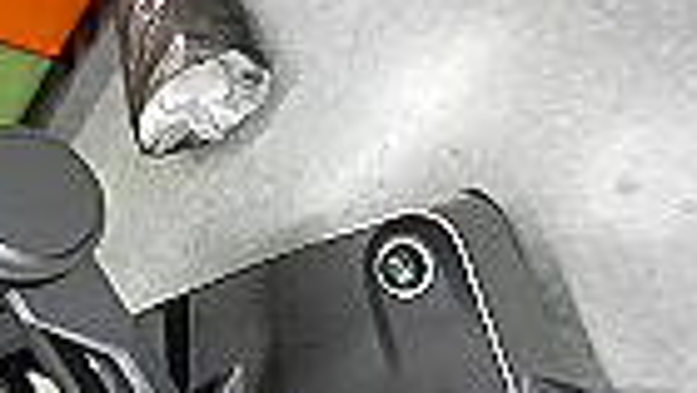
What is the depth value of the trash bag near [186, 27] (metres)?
0.769 m.
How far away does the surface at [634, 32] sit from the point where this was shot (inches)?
23.1 in.
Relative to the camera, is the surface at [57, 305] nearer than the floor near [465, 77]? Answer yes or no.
Yes.
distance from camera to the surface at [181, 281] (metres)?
0.973 m.
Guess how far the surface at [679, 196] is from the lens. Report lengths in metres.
0.554 m.
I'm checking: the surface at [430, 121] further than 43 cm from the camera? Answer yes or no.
Yes.
